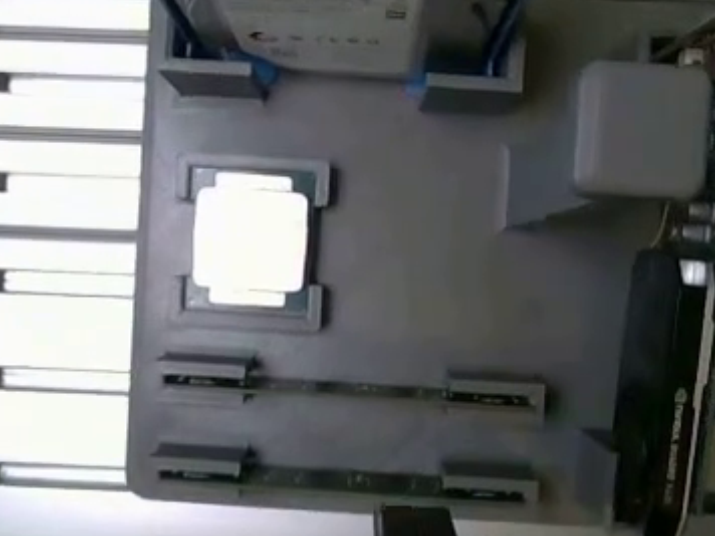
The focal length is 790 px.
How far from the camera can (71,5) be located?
0.323 metres

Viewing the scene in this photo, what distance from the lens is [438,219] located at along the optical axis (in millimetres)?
310

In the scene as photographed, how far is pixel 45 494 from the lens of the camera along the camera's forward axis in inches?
12.61

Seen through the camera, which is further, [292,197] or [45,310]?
[45,310]

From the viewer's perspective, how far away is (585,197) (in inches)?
7.28

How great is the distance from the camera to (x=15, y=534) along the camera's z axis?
1.052 ft

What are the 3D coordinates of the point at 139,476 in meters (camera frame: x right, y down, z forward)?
(-0.088, 0.084, 0.314)

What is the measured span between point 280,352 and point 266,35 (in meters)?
0.119

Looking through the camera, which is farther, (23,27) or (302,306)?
(23,27)

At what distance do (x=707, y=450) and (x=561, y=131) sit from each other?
0.109m

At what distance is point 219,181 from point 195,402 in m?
0.087

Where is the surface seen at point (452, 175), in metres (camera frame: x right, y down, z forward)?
(0.037, -0.036, 0.310)

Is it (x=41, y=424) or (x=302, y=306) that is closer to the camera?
(x=302, y=306)

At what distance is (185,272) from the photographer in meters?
0.311

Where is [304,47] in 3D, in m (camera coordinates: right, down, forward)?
(-0.018, -0.075, 0.274)

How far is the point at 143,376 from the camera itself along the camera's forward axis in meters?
0.312

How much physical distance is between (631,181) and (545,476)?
0.556 ft

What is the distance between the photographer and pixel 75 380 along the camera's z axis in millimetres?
322

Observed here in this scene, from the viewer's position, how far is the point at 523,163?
0.281 metres

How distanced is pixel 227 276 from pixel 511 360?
4.50 inches

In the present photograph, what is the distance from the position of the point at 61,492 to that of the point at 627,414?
0.739 feet
